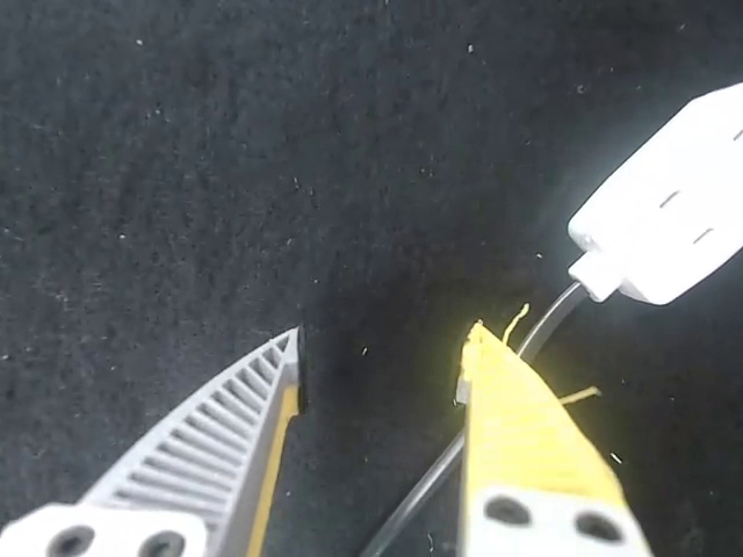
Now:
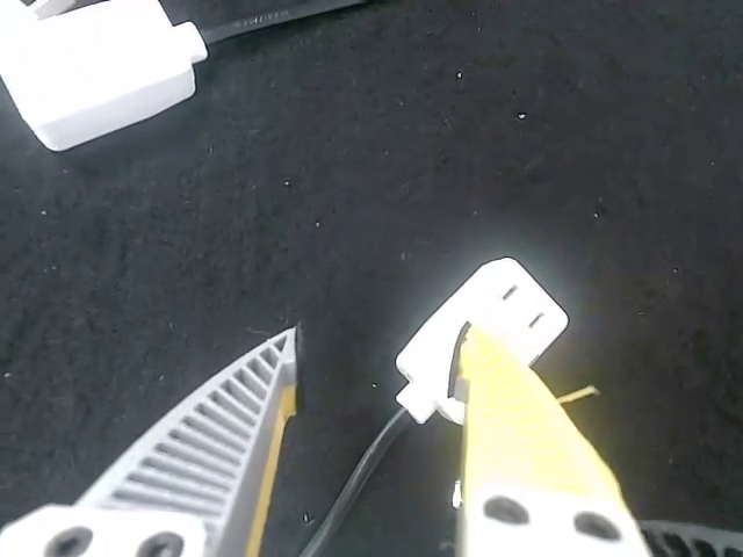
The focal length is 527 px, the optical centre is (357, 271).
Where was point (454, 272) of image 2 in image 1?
[647, 108]
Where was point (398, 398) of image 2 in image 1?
[571, 271]
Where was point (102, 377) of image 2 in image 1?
[222, 242]
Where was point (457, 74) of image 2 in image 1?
out of view
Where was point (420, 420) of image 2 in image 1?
[599, 298]
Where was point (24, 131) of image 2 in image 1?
out of view
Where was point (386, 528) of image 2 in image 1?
hidden
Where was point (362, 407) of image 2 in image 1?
[522, 280]
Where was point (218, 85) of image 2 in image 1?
out of view
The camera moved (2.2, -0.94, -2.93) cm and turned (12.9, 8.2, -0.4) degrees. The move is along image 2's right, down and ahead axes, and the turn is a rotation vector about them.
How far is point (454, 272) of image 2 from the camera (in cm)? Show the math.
In image 1: (647, 108)
Lens distortion: small
Corrected for the turn = (647, 108) rotated by (-12.9, -8.2, 0.4) degrees = (547, 239)
Shift in x = 547 − 454 = 93 px
Pixels from centre = 547 − 357 = 190 px
Depth = (focal length × move right − pixels from centre × move ahead) ÷ shift = (527 × 2.2 − 190 × (-2.93)) ÷ 93 = (1159.4 − (-556.7)) ÷ 93 = 1716.1 ÷ 93 = 18.5 cm
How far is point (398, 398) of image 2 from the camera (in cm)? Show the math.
In image 1: (571, 271)
Lens distortion: small
Corrected for the turn = (571, 271) rotated by (-12.9, -8.2, 0.4) degrees = (491, 390)
Shift in x = 491 − 398 = 93 px
Pixels from centre = 491 − 357 = 134 px
Depth = (focal length × move right − pixels from centre × move ahead) ÷ shift = (527 × 2.2 − 134 × (-2.93)) ÷ 93 = (1159.4 − (-392.62)) ÷ 93 = 1552.02 ÷ 93 = 16.7 cm
